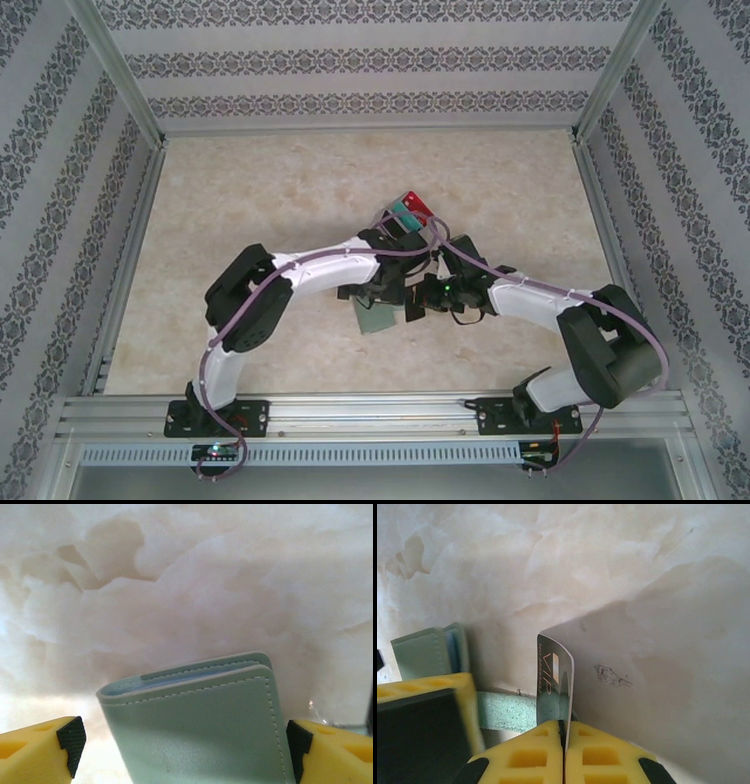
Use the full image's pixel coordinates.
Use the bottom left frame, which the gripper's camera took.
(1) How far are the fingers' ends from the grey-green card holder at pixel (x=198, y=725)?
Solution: 0.3 in from the fingertips.
